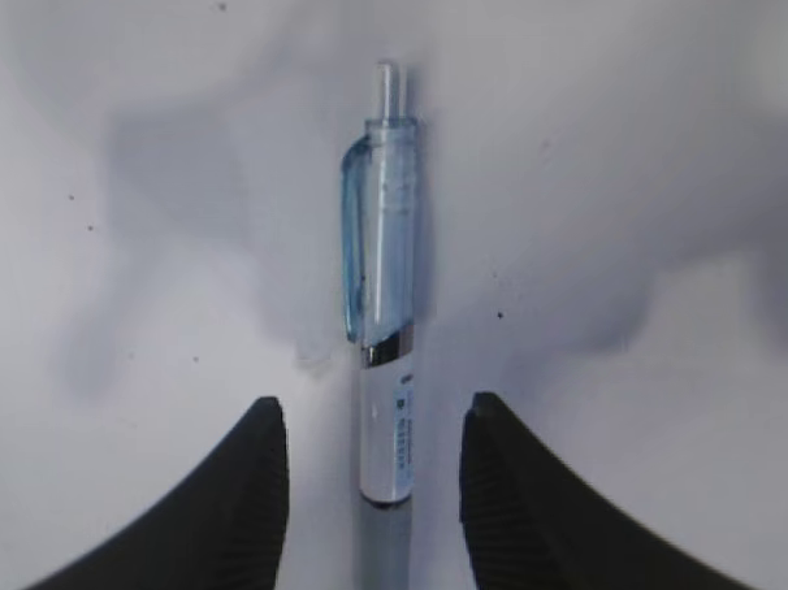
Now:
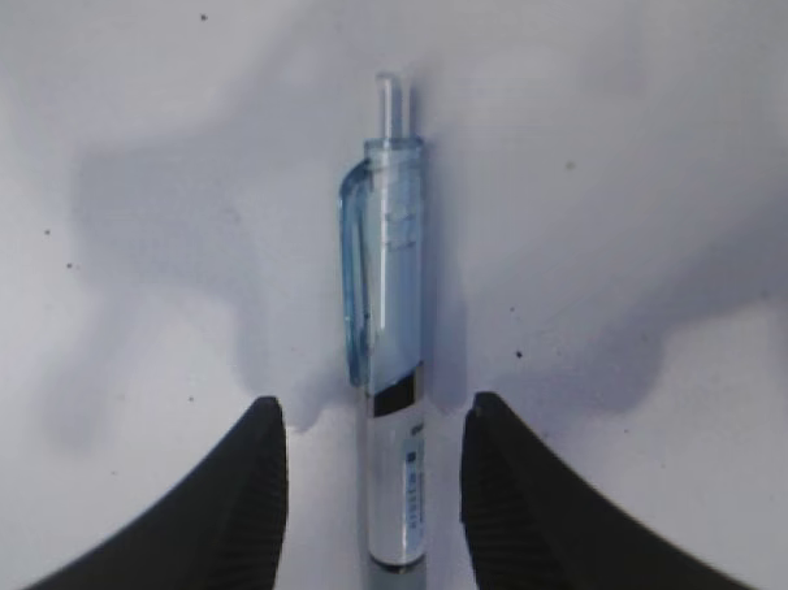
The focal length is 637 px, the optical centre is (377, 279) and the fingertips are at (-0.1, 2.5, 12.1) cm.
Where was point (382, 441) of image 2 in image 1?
[374, 390]
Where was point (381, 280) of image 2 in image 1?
[378, 242]
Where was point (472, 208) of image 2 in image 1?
[460, 181]
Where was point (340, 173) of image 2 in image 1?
[342, 147]
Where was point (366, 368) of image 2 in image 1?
[361, 325]
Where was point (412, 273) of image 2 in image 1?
[406, 238]
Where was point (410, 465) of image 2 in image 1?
[399, 411]
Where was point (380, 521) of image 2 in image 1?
[371, 463]
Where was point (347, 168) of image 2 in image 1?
[349, 143]
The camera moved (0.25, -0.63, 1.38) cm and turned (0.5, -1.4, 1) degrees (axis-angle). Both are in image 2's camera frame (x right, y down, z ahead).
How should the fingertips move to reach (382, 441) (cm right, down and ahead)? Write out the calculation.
In image 1: (374, 390)
Lens distortion: small
Without the rotation = (374, 390) rotated by (-0.5, 1.4, -1) degrees = (392, 396)
Disparity in y = 396 - 441 = -45 px
Pixels from centre = 396 - 279 = 117 px
Depth = (focal length * move down - pixels from centre * move ahead) / disparity = (637 * (-0.63) - 117 * 1.38) / (-45) = (-401.31 - 161.46) / (-45) = -562.77 / (-45) = 12.5 cm
Right of the camera = (x - centre x) * depth / focal length = (382 - 377) * 12.5 / 637 = 0.1 cm
Down from the camera = (y - centre y) * depth / focal length = (441 - 279) * 12.5 / 637 = 3.2 cm
Offset = (right, down, depth) - fingertips = (0.1, 3.2, 12.5) - (-0.1, 2.5, 12.1) = (0.2, 0.7, 0.4) cm
Would closing now pinch that exact spot? yes
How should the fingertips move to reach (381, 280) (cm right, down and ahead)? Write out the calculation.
In image 1: (378, 242)
Lens distortion: small
Without the rotation = (378, 242) rotated by (-0.5, 1.4, -1) degrees = (393, 247)
Disparity in y = 247 - 280 = -33 px
Pixels from centre = 247 - 279 = -32 px
Depth = (focal length * move down - pixels from centre * move ahead) / disparity = (637 * (-0.63) - (-32) * 1.38) / (-33) = (-401.31 - (-44.16)) / (-33) = -357.15 / (-33) = 10.8 cm
Right of the camera = (x - centre x) * depth / focal length = (381 - 377) * 10.8 / 637 = 0.1 cm
Down from the camera = (y - centre y) * depth / focal length = (280 - 279) * 10.8 / 637 = 0.0 cm
Offset = (right, down, depth) - fingertips = (0.1, 0.0, 10.8) - (-0.1, 2.5, 12.1) = (0.2, -2.5, -1.3) cm
Would closing now pinch that exact spot? no
